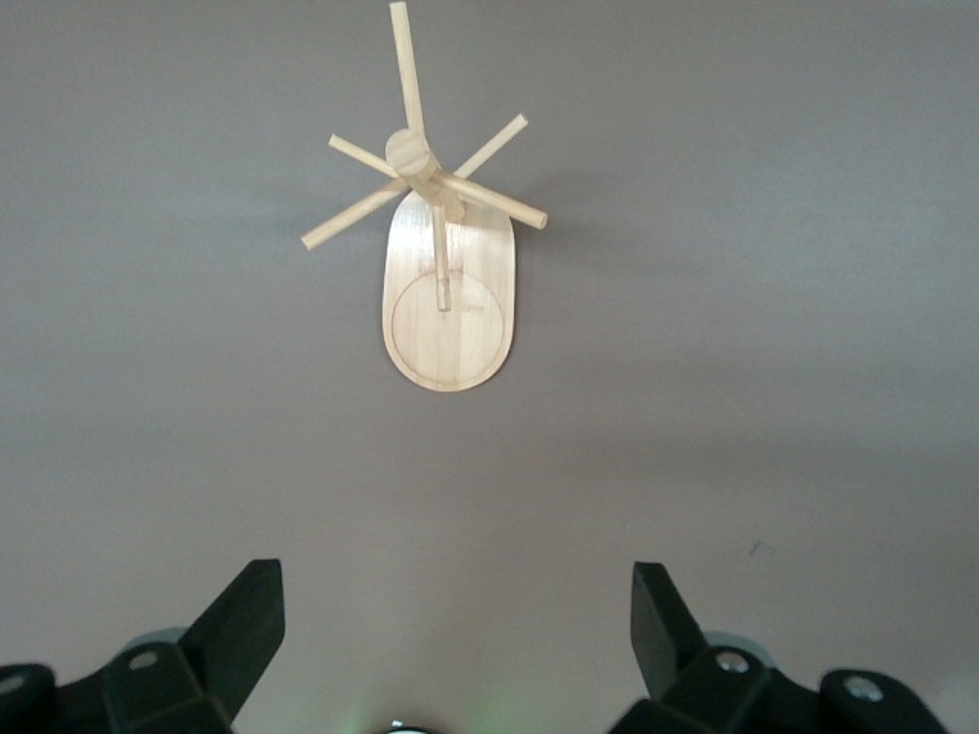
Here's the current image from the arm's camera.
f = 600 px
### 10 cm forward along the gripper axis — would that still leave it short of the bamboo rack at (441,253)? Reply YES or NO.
YES

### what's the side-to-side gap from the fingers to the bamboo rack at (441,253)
0.031 m to the left

